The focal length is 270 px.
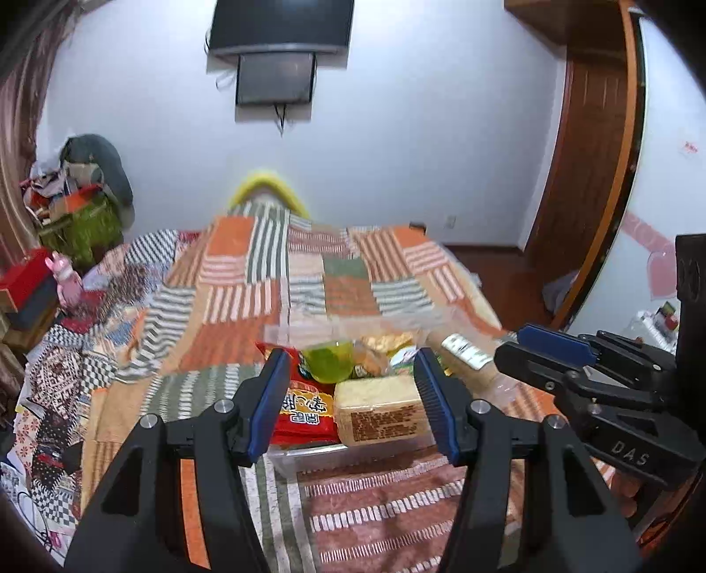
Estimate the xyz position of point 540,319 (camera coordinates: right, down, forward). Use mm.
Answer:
(1196, 219, 1432)

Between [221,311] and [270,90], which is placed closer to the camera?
[221,311]

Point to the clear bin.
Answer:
[309,452]

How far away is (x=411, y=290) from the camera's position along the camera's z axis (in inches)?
24.60

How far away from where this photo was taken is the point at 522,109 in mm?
1363

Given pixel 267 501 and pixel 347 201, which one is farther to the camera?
pixel 347 201

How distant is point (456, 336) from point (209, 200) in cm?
152.0

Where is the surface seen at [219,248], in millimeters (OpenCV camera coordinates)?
(-348, -94, 635)

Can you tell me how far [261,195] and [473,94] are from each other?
1462mm

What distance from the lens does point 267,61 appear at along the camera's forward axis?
93.0 cm

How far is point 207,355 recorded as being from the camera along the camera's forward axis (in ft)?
1.158

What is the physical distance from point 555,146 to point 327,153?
1.785 m

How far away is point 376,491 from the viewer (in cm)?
21.0

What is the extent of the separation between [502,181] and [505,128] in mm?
414

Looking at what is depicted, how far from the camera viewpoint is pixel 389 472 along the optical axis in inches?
9.02

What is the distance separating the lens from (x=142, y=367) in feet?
1.108

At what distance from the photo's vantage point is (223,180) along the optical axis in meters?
1.307

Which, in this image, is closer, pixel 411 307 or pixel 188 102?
pixel 411 307
